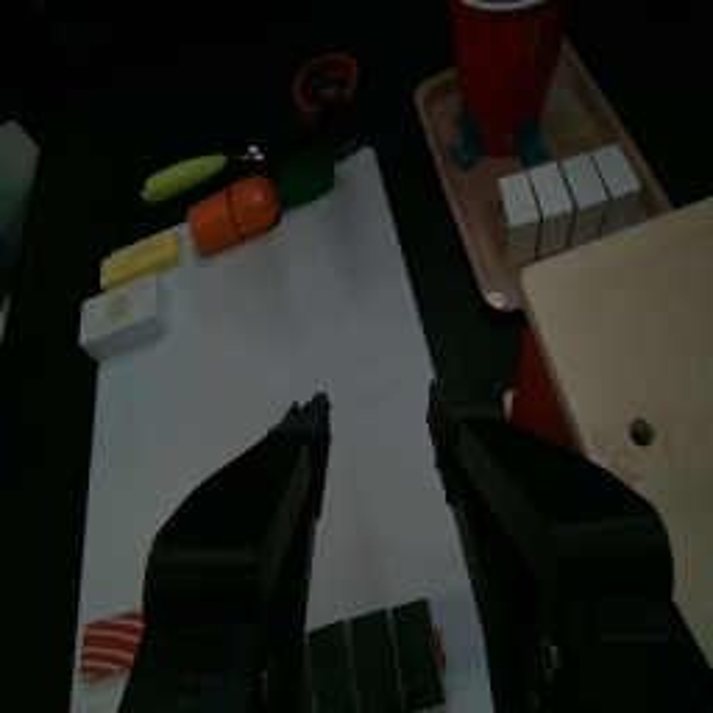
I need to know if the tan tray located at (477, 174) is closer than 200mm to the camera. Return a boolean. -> False
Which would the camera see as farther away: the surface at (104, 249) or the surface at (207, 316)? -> The more distant is the surface at (104, 249).
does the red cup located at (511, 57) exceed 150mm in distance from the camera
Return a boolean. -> True
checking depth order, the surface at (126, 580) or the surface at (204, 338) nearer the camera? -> The surface at (126, 580) sits closer.
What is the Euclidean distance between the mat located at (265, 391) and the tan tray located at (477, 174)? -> 230mm
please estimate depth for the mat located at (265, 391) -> 331mm.
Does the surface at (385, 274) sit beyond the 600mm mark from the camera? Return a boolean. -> False
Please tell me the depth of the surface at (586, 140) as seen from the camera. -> 377mm.
